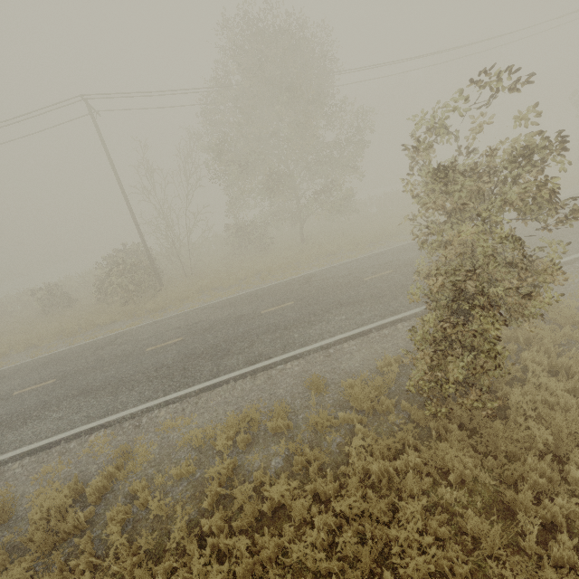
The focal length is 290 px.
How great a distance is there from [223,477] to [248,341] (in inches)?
207

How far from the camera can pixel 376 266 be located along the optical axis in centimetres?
1474

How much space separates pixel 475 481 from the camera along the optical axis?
203 inches

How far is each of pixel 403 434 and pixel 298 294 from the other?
327 inches

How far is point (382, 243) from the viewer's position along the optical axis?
738 inches

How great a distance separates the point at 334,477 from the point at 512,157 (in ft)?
22.9

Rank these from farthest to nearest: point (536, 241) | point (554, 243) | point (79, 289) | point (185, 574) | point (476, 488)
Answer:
point (79, 289), point (536, 241), point (554, 243), point (476, 488), point (185, 574)

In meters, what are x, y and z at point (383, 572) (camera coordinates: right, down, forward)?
(1.40, 4.23, 4.34)

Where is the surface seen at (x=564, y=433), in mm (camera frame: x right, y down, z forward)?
(4753, 2498, 5012)

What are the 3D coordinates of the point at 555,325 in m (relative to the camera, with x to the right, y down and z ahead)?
(7.47, 1.00, 8.12)

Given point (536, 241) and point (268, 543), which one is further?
point (536, 241)

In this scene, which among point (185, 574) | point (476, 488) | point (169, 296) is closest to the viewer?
point (185, 574)

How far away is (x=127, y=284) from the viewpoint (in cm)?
1822

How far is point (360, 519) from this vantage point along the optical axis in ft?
16.0

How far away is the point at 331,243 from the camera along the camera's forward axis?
68.8 feet

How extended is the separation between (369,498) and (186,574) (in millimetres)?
3212

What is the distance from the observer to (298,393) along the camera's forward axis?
313 inches

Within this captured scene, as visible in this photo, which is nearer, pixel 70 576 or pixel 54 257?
pixel 70 576

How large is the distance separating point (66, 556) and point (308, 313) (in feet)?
29.4

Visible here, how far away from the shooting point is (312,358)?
30.3ft

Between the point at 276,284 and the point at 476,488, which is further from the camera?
the point at 276,284
